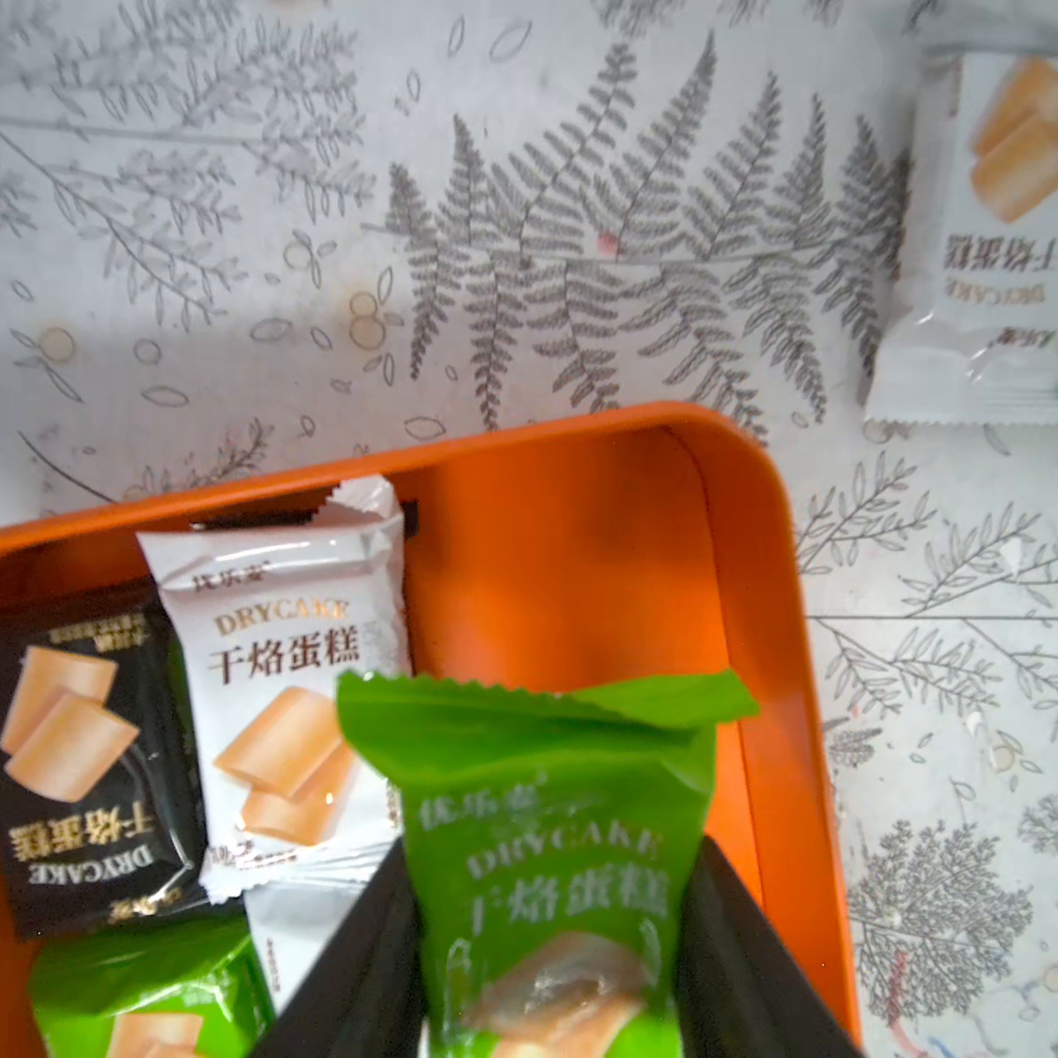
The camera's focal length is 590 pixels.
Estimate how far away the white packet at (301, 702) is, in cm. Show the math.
Actual span ~ 7.5 cm
Opposite edges: (270, 528), (333, 876)
Span in the image = sqrt((333 - 270)**2 + (876 - 528)**2) = 354 px
Distance from the camera = focal length * actual span / span in the image = 590 * 7.5 / 354 = 12.5 cm
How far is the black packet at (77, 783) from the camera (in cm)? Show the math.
Actual span ~ 6.9 cm
Opposite edges: (47, 600), (102, 926)
Span in the image = sqrt((102 - 47)**2 + (926 - 600)**2) = 331 px
Distance from the camera = focal length * actual span / span in the image = 590 * 6.9 / 331 = 12.3 cm
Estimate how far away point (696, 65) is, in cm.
15.0
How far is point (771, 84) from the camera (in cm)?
15.1
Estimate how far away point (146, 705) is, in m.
0.130
